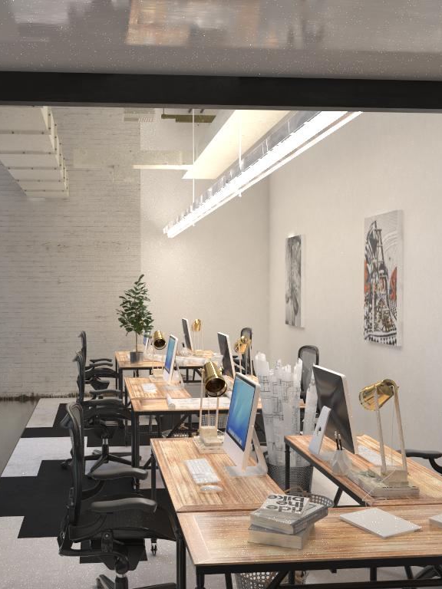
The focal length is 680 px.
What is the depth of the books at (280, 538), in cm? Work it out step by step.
Endpoints: (248, 536), (309, 536)
Physical size ≈ 23.1 cm
Size in pixels = 309 − 248 = 61 px
Depth = focal length × physical size ÷ size in pixels = 680 × 23.1 ÷ 61 = 257.5 cm
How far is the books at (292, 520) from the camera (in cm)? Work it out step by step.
Endpoints: (250, 522), (327, 512)
Physical size ≈ 29.7 cm
Size in pixels = √((327 − 250)² + (522 − 512)²) = 78 px
Depth = focal length × physical size ÷ size in pixels = 680 × 29.7 ÷ 78 = 258.9 cm
